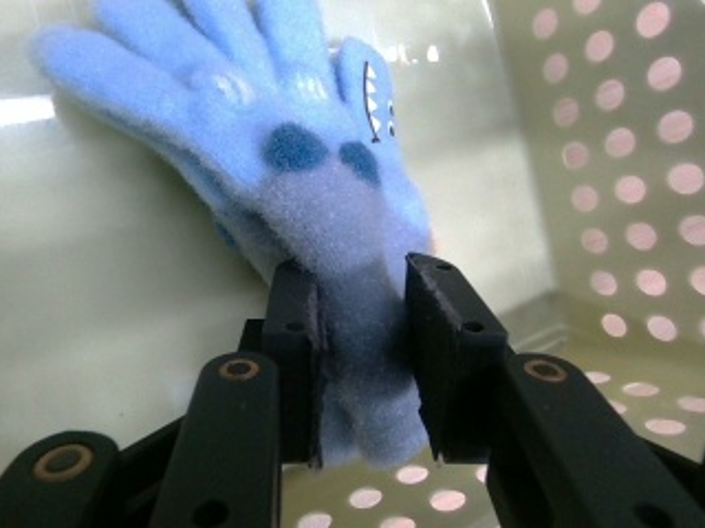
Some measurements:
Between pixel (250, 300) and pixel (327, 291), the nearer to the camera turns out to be pixel (327, 291).
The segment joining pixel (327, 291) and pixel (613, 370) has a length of 0.12m.
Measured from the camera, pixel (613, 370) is 0.17m away.
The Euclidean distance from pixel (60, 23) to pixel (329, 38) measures 0.08m.
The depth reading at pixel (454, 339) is 0.07m.
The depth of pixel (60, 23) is 0.12m.
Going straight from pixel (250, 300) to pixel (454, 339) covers 0.08m.
